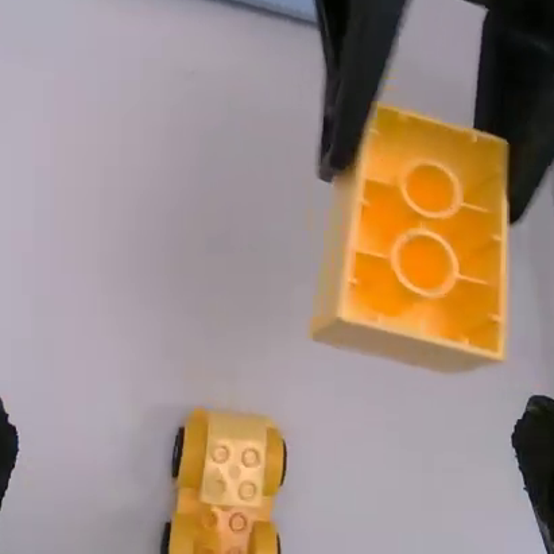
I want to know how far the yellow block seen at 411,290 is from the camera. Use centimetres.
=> 9.7 centimetres
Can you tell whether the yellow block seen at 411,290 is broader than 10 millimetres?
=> yes
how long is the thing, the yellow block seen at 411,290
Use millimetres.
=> 49 millimetres
